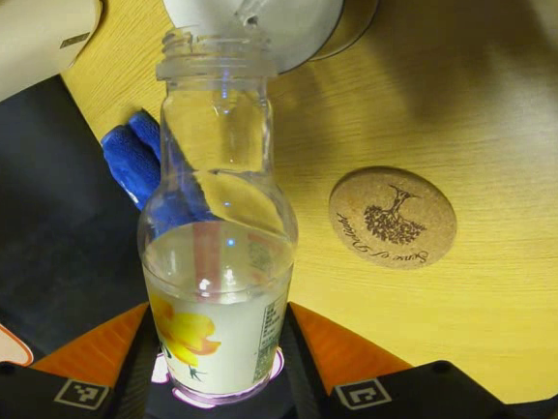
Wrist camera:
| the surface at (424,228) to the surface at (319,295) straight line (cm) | 18 |
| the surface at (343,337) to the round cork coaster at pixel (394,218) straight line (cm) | 12 |
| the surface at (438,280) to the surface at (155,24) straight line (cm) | 33 |
